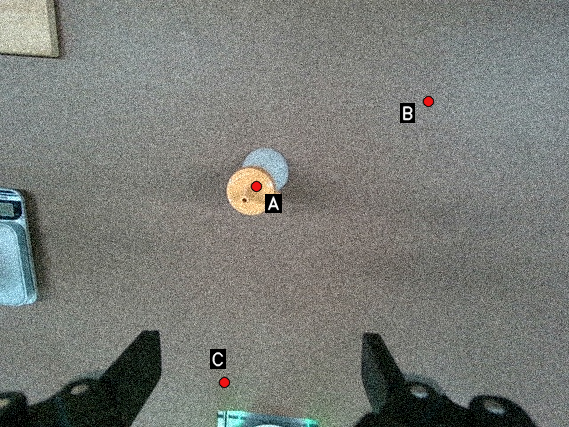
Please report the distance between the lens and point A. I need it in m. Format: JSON {"answer_m": 0.376}
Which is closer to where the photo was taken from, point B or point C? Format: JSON {"answer": "point B"}
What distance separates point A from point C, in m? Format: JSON {"answer_m": 0.445}
